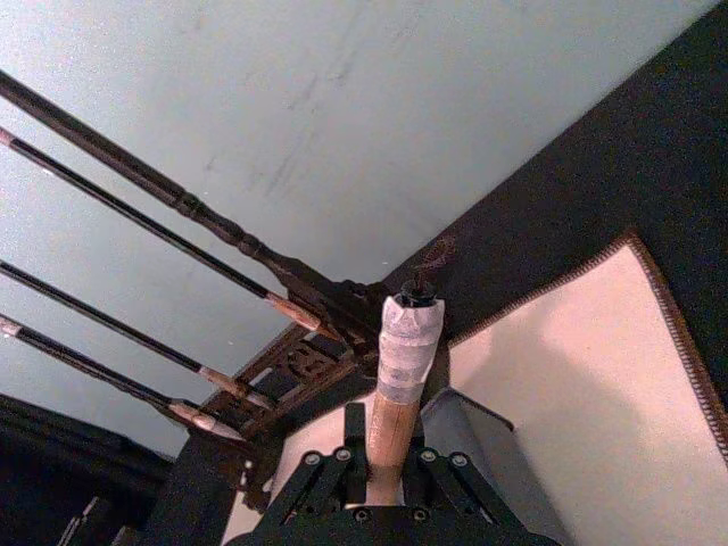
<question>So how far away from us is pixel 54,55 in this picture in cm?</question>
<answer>38.7</answer>
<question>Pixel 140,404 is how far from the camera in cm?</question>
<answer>86.7</answer>
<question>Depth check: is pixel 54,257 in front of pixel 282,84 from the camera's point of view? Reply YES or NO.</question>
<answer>NO</answer>
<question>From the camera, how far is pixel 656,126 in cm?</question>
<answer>27.2</answer>
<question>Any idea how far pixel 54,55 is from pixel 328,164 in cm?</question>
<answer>25.5</answer>
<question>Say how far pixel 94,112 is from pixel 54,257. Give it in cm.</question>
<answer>26.3</answer>
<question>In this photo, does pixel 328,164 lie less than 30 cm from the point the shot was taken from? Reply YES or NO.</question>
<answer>NO</answer>
